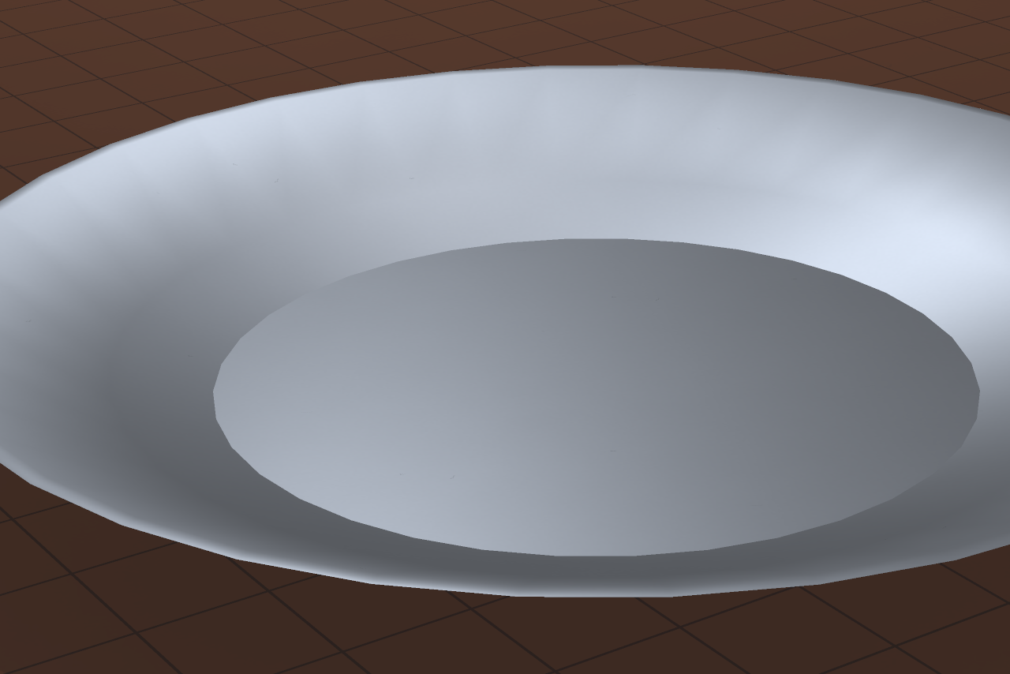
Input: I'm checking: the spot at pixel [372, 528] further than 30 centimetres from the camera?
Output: yes
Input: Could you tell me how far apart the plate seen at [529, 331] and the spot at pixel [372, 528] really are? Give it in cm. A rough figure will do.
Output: 8 centimetres
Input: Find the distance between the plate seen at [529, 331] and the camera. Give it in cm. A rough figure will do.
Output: 50 centimetres
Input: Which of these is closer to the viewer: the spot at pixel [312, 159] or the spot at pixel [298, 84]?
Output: the spot at pixel [312, 159]
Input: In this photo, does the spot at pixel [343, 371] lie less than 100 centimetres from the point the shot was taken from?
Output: yes
